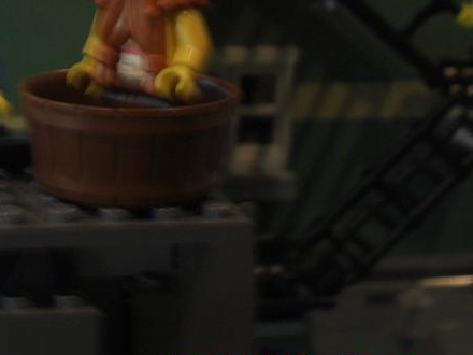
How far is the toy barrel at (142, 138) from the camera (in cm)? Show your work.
Endpoints: (22, 108), (235, 119)
Real size ≈ 3.4 cm
Size in pixels = √((235 − 22)² + (119 − 108)²) = 213 px
Focal length ≈ 1990 px
Depth = focal length × real size / size in pixels = 1990 × 3.4 / 213 = 31.8 cm
